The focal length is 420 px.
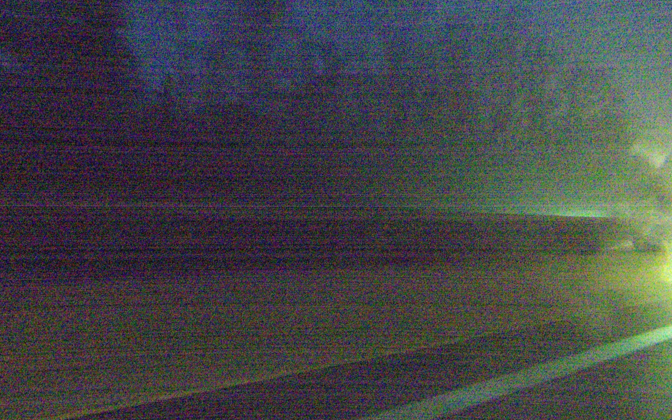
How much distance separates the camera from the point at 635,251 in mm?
8575

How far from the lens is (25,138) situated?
27.2m

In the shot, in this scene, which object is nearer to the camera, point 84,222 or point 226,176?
point 84,222

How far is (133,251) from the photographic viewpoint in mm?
4137

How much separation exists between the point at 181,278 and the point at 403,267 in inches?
104

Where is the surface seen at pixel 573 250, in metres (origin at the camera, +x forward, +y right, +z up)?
(7.90, 4.40, -0.72)

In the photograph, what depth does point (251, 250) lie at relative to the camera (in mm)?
4836

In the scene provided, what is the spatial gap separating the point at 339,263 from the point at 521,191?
6016 cm

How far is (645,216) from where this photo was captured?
13266mm

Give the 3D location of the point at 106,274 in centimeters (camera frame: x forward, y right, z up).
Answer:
(350, -196, -53)

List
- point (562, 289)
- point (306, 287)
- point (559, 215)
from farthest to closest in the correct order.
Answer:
point (559, 215) → point (562, 289) → point (306, 287)

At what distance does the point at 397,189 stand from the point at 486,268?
1519 inches

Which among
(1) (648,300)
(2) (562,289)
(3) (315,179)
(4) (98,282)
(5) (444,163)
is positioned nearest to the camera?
(4) (98,282)

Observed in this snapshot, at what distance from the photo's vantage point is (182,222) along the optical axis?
16.4 ft

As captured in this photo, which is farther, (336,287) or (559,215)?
(559,215)

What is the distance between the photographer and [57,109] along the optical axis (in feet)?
104

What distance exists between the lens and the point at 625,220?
480 inches

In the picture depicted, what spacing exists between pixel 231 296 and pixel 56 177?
28193mm

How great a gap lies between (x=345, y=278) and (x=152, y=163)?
29.8 m

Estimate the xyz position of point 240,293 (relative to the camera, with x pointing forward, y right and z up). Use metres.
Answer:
(3.92, -0.91, -0.76)

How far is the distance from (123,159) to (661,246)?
30.8m

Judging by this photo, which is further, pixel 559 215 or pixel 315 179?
pixel 315 179

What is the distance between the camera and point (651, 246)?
9.22 m
